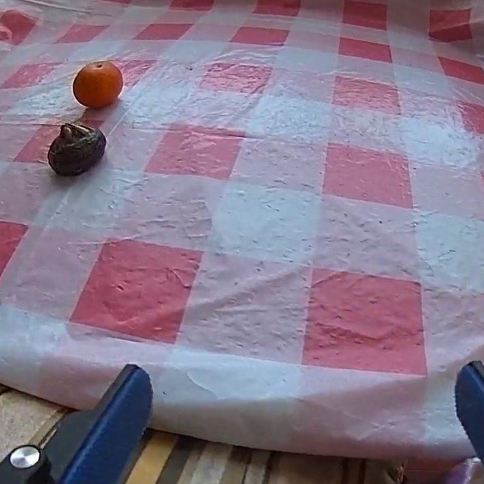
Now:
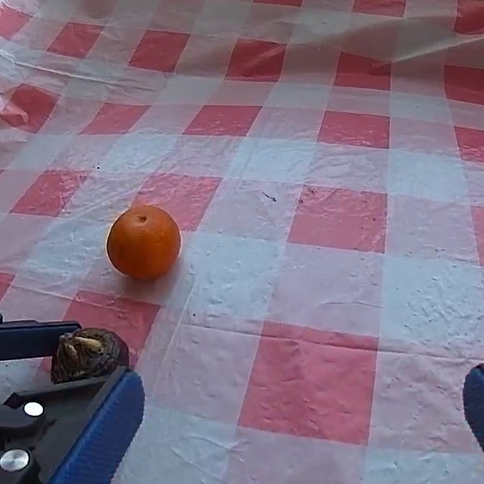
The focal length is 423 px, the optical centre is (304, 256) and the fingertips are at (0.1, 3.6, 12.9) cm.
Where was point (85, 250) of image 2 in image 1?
[55, 100]
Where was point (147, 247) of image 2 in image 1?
[100, 82]
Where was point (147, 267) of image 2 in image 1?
[98, 94]
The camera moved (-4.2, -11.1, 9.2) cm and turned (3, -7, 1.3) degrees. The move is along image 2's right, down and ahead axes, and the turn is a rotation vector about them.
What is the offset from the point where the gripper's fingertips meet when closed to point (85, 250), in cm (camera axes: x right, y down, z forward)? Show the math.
Same point in image 1: (55, 100)
Lens distortion: too large to triangulate
Depth: about 24.4 cm
Right of the camera: about -14.0 cm
Down from the camera: about -0.4 cm
From the fingertips = (right, down, depth) - fingertips = (-14.0, -0.4, 24.4) - (0.1, 3.6, 12.9) = (-14.1, -4.0, 11.5) cm
Is that point where the fingertips would close? no
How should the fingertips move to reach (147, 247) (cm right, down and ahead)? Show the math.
Same point in image 1: (100, 82)
Lens distortion: too large to triangulate
Depth: about 21.0 cm
Right of the camera: about -8.2 cm
Down from the camera: about -0.5 cm
From the fingertips = (right, down, depth) - fingertips = (-8.2, -0.5, 21.0) - (0.1, 3.6, 12.9) = (-8.3, -4.1, 8.1) cm
Is that point where the fingertips would close? no
